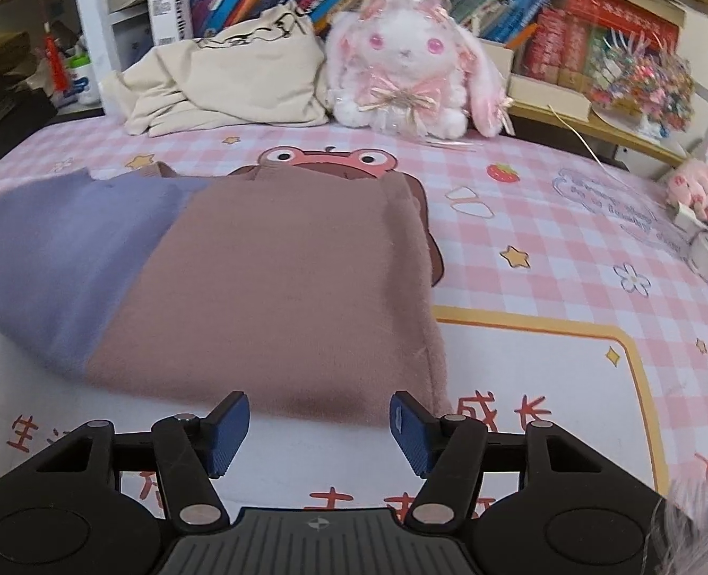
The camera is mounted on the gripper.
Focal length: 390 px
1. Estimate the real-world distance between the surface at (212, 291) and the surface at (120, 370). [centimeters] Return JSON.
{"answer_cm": 7.5}
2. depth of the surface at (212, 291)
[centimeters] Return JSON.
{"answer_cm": 23.2}
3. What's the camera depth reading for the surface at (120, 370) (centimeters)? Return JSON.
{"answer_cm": 19.8}
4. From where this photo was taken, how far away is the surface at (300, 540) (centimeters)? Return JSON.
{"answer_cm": 4.9}
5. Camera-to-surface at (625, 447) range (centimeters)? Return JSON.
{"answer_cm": 19.3}
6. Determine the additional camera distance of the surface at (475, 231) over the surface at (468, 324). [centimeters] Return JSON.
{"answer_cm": 7.0}
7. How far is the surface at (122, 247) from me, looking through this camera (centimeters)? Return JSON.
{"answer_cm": 24.5}
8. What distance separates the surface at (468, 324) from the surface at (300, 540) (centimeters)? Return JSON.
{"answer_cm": 22.2}
